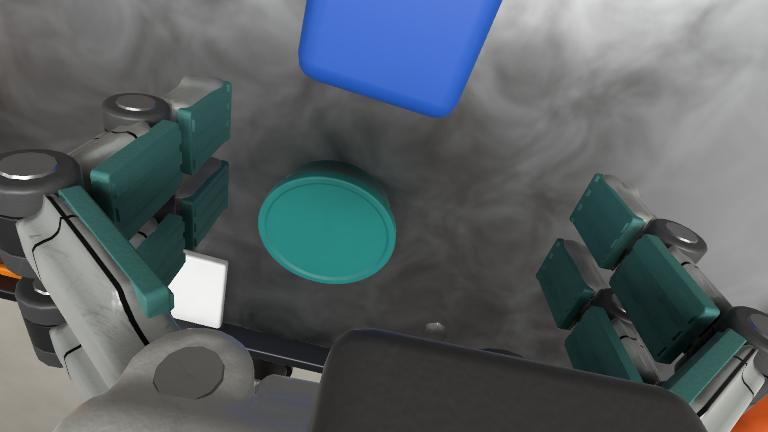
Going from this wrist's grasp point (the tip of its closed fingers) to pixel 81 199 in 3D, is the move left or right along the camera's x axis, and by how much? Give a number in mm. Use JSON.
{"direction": "left", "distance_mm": 58}

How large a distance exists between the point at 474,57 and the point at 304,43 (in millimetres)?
57

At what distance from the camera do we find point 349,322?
17.10 inches

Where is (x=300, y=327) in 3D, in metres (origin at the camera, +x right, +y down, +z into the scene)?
(-0.088, 0.117, 0.445)

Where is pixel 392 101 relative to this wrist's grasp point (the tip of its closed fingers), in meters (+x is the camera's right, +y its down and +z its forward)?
(-0.003, -0.031, 0.001)

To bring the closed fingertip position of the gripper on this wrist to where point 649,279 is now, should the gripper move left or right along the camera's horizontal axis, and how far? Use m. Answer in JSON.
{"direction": "right", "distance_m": 0.061}

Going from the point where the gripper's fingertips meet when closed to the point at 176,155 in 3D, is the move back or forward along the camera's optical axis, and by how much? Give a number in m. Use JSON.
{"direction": "back", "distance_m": 0.044}

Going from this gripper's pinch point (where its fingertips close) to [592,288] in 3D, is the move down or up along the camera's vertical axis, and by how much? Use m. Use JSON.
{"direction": "down", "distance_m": 0.032}

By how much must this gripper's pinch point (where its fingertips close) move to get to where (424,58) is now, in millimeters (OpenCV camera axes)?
(7, -42, -10)

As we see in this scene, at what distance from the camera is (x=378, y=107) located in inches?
11.52

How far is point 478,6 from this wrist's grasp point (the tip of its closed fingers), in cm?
6.2

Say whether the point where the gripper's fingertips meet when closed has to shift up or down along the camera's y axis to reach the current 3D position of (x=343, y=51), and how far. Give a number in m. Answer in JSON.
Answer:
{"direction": "up", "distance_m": 0.045}

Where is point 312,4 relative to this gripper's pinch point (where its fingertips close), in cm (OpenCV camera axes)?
(-2.9, -5.7, -1.6)

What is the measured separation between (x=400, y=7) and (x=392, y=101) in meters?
0.031

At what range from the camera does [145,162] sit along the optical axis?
0.297 ft

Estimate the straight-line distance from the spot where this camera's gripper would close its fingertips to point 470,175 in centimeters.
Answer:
18.1

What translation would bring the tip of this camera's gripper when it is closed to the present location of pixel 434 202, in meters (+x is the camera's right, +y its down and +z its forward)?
(0.034, -0.001, 0.188)

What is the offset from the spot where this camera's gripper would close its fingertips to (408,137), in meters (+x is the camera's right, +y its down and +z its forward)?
(0.011, -0.047, 0.155)

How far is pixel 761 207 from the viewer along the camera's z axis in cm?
31.8

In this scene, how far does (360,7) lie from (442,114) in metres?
0.045
